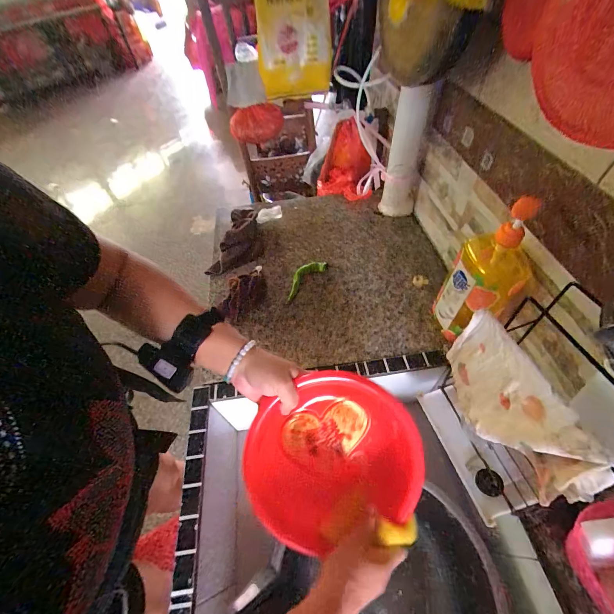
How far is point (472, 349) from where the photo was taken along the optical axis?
36.4 cm

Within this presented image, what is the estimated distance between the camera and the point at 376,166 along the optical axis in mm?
813

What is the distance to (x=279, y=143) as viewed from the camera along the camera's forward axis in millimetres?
1338

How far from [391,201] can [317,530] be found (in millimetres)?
819

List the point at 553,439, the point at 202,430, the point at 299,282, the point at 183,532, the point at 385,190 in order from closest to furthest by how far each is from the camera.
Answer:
the point at 553,439
the point at 183,532
the point at 202,430
the point at 299,282
the point at 385,190

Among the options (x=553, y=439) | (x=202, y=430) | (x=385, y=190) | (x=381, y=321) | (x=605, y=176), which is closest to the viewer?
(x=553, y=439)

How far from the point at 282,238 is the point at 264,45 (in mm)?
605

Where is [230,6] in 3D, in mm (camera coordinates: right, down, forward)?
(-245, -967, 942)

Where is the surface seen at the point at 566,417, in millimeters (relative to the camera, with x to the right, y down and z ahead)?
(228, 97, 256)

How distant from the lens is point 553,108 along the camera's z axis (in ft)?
1.08

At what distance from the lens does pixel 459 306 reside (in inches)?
21.11

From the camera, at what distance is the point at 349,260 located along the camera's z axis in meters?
0.76

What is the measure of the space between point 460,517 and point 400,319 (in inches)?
14.28

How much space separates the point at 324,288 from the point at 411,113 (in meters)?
0.42

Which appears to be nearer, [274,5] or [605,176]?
[605,176]

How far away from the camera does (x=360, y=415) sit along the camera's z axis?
452mm

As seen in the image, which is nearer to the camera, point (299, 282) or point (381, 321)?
point (381, 321)

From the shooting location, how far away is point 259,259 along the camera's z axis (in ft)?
2.64

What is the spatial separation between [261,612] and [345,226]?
78.6 centimetres

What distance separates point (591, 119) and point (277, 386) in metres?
0.48

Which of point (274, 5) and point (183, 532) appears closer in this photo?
point (183, 532)

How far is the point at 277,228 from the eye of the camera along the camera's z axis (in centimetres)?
88.0

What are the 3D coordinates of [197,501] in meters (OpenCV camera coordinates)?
(-0.176, 0.313, 0.470)
